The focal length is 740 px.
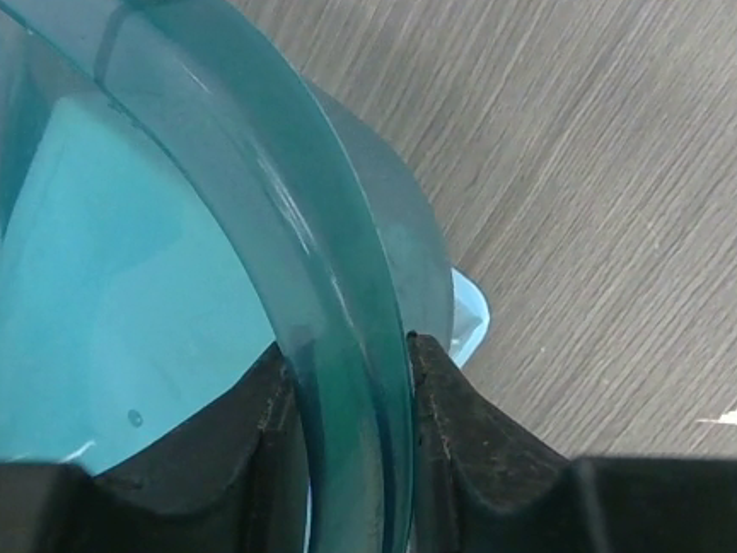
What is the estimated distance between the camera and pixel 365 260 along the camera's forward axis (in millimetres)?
122

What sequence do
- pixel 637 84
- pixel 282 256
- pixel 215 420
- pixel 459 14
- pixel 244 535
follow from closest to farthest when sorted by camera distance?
pixel 244 535 → pixel 215 420 → pixel 282 256 → pixel 637 84 → pixel 459 14

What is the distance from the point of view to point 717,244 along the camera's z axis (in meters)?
0.297

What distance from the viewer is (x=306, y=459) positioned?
124 millimetres

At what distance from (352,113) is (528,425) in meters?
0.168

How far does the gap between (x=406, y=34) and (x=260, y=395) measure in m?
0.260

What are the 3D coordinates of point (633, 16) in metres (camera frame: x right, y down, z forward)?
(0.106, -0.104, 0.291)

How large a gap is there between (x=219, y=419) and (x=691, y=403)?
27.2 centimetres

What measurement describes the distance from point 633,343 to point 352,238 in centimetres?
23.3

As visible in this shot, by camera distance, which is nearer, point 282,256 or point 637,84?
point 282,256

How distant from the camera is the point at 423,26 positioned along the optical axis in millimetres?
325

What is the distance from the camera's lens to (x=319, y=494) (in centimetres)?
12.7

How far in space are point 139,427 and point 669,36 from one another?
0.247 meters

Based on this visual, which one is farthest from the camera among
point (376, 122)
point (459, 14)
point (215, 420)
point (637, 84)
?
point (376, 122)

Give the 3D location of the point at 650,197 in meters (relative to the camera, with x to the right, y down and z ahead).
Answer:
(0.116, -0.033, 0.303)

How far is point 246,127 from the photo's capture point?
112mm

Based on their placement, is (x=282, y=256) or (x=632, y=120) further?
(x=632, y=120)

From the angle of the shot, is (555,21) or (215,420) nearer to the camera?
(215,420)

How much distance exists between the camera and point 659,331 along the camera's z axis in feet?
1.029

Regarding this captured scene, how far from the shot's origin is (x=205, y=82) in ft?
0.364

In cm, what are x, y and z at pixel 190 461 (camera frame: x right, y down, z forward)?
(-1.9, 2.0, 7.9)

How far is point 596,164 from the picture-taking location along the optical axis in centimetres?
30.9

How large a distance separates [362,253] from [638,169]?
0.217 meters
